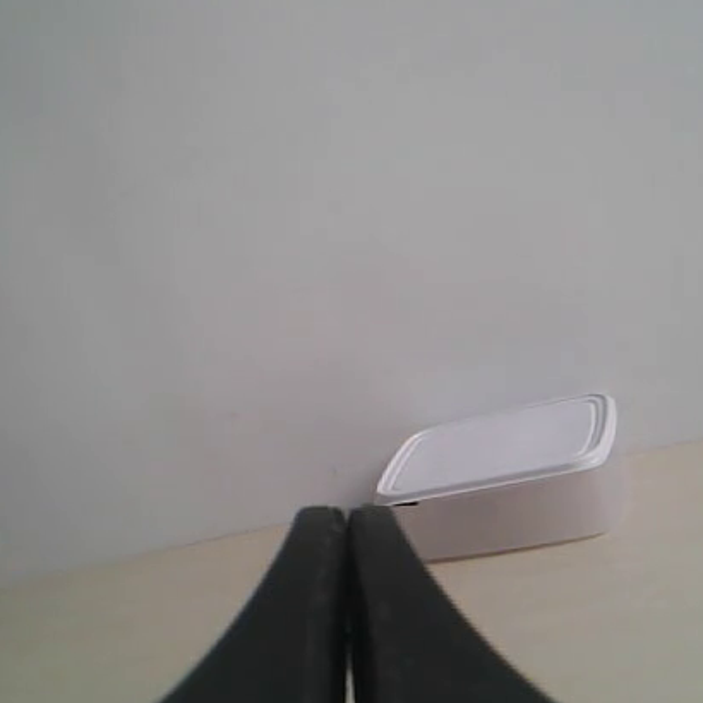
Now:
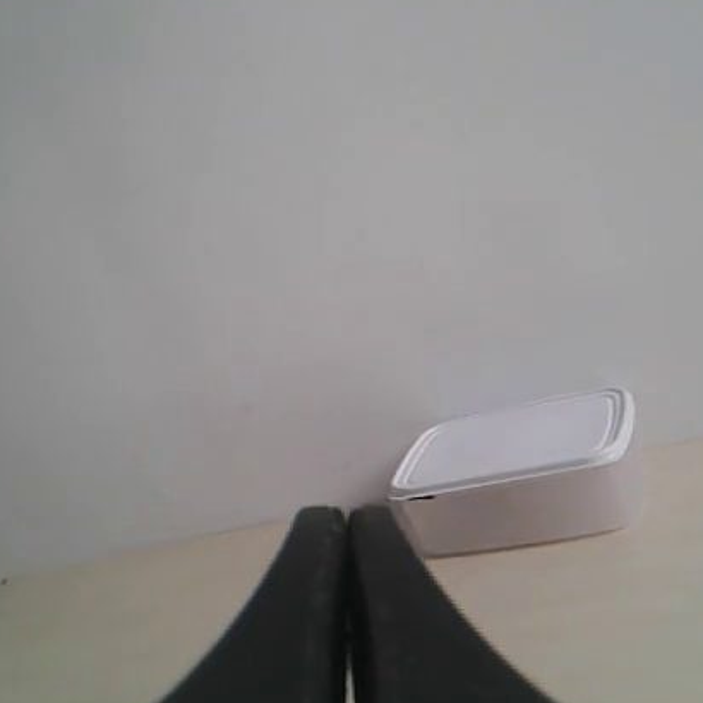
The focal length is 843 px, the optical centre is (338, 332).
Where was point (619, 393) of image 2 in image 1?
[602, 398]
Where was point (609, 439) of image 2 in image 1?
[592, 444]
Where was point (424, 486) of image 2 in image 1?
[409, 492]
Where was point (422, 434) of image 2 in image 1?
[407, 440]
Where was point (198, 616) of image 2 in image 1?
[183, 625]
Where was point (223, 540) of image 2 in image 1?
[209, 548]
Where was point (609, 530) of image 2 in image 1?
[593, 535]
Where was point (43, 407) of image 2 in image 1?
[27, 415]
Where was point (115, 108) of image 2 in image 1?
[98, 116]
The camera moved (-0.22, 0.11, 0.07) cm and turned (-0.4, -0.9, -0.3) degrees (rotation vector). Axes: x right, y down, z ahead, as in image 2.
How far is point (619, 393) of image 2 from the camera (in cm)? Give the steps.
Match in image 1: (602, 398)
Lens distortion: small
Without the rotation = (602, 398) rotated by (0.4, 0.9, 0.3) degrees = (616, 394)
Parallax in x = 616 − 619 = -3 px, too small to triangulate
Depth ≈ 70.9 cm
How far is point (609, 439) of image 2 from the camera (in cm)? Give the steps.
Match in image 1: (592, 444)
Lens distortion: small
Without the rotation = (592, 444) rotated by (0.4, 0.9, 0.3) degrees = (606, 440)
Parallax in x = 606 − 609 = -3 px, too small to triangulate
Depth ≈ 63.6 cm
